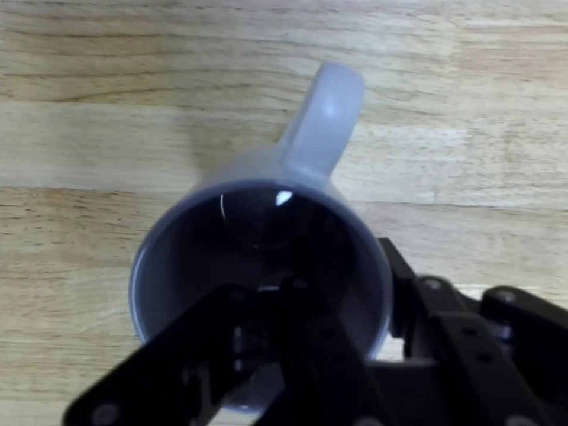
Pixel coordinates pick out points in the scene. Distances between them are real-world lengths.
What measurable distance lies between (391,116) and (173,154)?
12.5 centimetres

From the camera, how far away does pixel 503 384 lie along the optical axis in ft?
0.27

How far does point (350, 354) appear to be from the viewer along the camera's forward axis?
0.299ft

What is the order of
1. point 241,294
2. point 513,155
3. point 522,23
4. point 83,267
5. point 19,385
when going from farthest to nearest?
point 19,385
point 83,267
point 513,155
point 522,23
point 241,294

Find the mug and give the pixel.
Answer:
[327,118]

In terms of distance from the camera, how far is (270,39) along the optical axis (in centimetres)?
23.2

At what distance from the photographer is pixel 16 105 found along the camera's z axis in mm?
241

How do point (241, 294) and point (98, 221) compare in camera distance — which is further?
point (98, 221)

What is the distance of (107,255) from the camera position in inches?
10.62

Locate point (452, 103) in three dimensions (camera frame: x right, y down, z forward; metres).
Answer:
(0.092, -0.060, 0.242)

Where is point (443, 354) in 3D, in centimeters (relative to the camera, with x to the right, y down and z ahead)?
(3.5, 3.1, 9.8)

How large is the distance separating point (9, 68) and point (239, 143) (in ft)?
0.44

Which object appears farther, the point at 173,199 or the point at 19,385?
the point at 19,385

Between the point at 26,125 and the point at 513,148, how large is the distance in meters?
0.28

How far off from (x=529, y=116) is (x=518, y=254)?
8.3cm

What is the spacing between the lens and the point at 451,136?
248mm

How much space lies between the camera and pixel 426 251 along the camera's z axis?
0.27 meters

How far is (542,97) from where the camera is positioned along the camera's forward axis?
0.794 ft
